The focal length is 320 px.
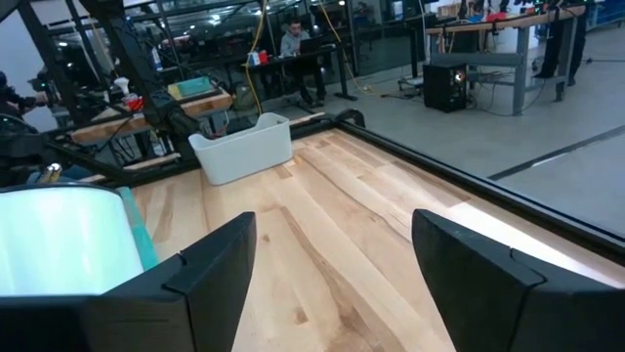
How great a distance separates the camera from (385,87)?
5.003 m

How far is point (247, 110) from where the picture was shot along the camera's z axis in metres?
5.091

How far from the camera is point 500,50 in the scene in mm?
3060

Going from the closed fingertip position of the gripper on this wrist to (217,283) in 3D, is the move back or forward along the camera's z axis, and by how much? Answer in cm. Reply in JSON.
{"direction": "back", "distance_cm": 3.8}

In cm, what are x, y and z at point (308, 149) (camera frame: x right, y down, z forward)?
(-0.4, -5.5, 71.1)

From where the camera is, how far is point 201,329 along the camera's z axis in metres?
0.064

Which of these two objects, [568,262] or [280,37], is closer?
[568,262]

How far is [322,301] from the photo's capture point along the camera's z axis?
31.1 centimetres

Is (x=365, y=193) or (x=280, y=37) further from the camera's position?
(x=280, y=37)

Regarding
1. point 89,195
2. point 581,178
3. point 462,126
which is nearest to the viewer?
point 89,195

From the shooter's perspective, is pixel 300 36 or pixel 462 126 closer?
pixel 462 126

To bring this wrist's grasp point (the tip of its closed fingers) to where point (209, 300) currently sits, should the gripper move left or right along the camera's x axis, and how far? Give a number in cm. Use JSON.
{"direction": "left", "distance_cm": 3.2}

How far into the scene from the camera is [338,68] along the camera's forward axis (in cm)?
510.2

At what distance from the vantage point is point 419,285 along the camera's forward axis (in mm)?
306

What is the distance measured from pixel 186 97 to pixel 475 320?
6.495 feet

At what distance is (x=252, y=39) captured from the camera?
462.6 cm

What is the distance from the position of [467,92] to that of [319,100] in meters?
2.162

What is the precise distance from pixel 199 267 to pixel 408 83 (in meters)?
4.722

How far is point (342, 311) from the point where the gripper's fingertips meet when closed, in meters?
0.217

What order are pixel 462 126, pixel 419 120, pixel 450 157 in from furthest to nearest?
pixel 419 120, pixel 462 126, pixel 450 157

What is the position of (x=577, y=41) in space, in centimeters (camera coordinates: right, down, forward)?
(266.0, -131.2, 312.5)

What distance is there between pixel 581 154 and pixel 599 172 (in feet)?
0.828

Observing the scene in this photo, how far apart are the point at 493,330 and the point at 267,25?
16.489ft

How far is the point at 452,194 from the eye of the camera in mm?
441

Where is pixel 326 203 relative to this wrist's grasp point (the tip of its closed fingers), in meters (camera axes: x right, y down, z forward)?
(0.015, 0.026, 0.371)

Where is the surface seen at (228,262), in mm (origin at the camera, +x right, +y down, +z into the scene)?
(-20, 21, 77)

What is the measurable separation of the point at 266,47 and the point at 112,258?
486.2 centimetres
